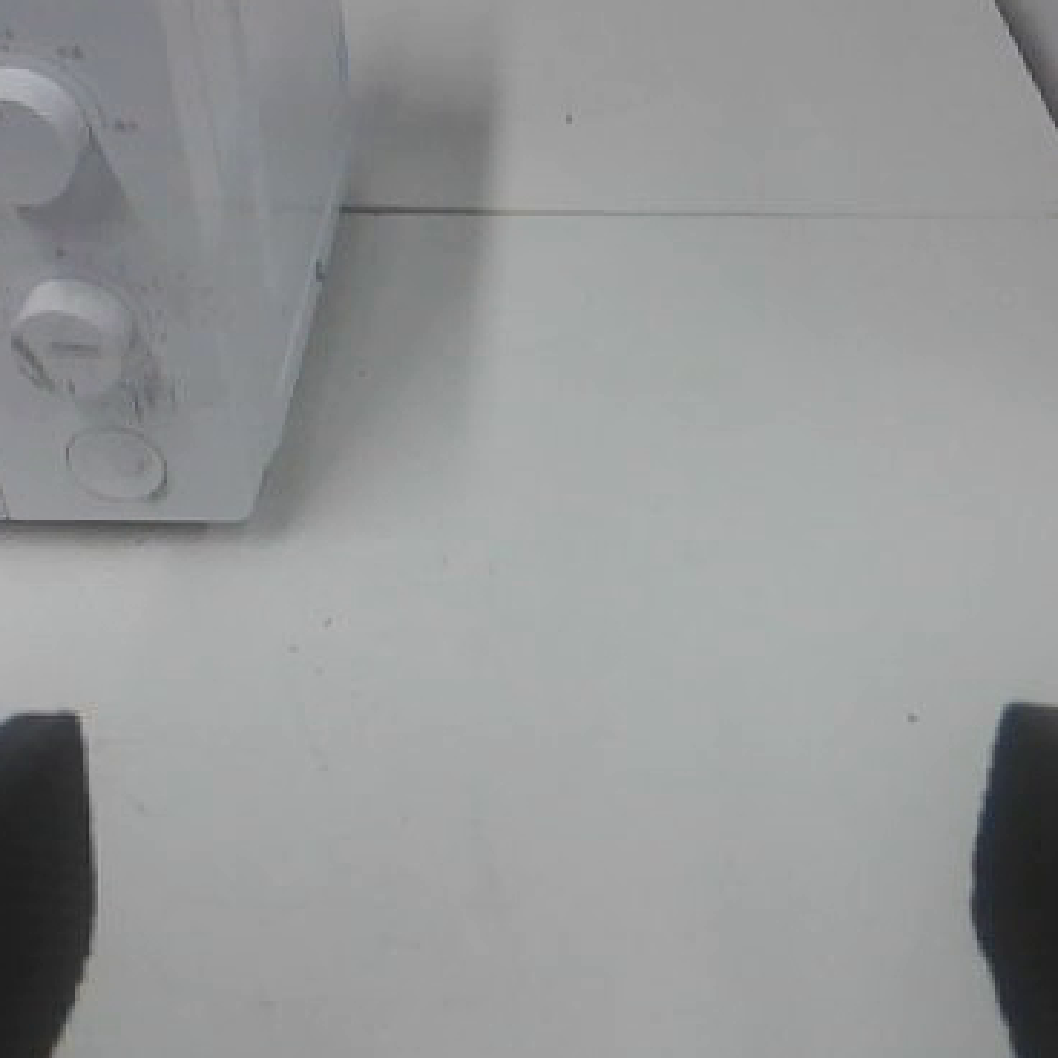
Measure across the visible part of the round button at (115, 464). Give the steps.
Actual size ≈ 3.4 cm
Endpoints: (70, 464), (165, 464)
Size in pixels = 165 - 70 = 95 px
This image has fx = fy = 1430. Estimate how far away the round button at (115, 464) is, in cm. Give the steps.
Distance from the camera = focal length × actual size / size in pixels = 1430 × 3.4 / 95 = 51.2 cm
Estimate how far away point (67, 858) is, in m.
0.113
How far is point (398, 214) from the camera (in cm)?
73.3
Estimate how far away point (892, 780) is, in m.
0.473
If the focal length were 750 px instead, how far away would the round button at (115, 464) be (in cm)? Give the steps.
Distance from the camera = focal length × actual size / size in pixels = 750 × 3.4 / 95 = 26.8 cm
